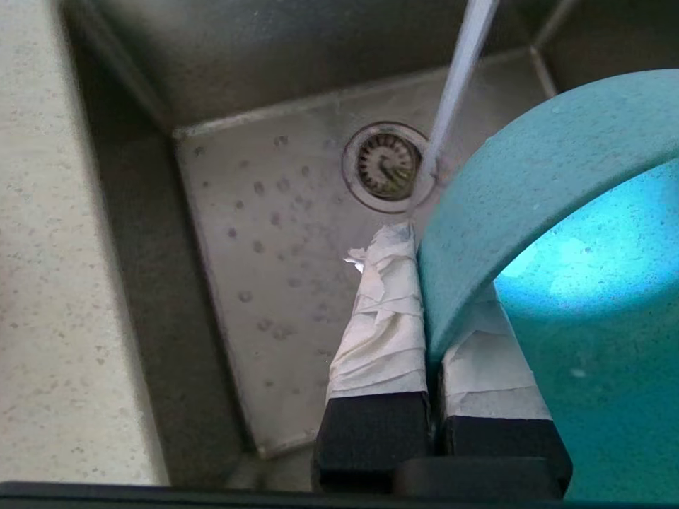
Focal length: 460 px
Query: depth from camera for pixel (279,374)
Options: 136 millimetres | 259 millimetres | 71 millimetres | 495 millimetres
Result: 495 millimetres
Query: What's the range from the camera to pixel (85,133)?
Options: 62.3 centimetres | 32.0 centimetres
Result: 32.0 centimetres
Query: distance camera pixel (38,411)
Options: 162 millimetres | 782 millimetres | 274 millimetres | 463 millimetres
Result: 274 millimetres
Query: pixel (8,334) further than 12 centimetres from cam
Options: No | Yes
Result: Yes
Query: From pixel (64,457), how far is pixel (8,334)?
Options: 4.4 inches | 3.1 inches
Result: 3.1 inches
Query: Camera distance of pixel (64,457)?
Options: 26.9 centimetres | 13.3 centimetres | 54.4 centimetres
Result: 26.9 centimetres
